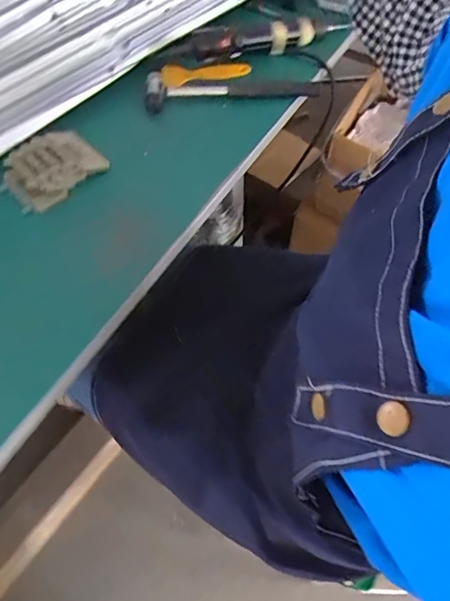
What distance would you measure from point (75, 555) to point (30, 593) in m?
0.117

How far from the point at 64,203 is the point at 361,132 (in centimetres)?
54.6

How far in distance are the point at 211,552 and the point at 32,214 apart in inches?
40.19

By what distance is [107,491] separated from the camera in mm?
1213

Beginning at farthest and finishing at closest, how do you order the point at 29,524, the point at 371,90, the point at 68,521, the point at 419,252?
1. the point at 68,521
2. the point at 29,524
3. the point at 371,90
4. the point at 419,252

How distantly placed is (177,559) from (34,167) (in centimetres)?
102.9

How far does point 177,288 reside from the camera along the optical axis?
2.325ft

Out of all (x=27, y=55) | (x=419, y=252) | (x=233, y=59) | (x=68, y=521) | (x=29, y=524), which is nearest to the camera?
(x=419, y=252)

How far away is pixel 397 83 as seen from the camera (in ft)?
1.616

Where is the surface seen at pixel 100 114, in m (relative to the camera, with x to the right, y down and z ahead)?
(-0.171, -0.255, 0.648)

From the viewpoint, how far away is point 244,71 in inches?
27.12

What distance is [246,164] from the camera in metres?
0.627

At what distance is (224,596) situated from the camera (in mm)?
1202

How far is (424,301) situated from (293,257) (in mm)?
500

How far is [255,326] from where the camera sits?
656mm

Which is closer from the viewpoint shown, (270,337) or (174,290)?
(270,337)

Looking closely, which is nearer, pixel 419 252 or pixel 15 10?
pixel 419 252

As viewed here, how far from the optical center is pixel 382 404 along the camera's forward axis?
0.231 m

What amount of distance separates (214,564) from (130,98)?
3.694 ft

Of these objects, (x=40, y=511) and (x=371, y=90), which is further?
(x=40, y=511)

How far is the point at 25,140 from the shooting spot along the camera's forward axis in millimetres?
630

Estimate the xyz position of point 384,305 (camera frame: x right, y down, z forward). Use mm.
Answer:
(86, 2, 256)

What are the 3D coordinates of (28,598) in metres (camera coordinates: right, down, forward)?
(-0.437, 0.661, 1.051)
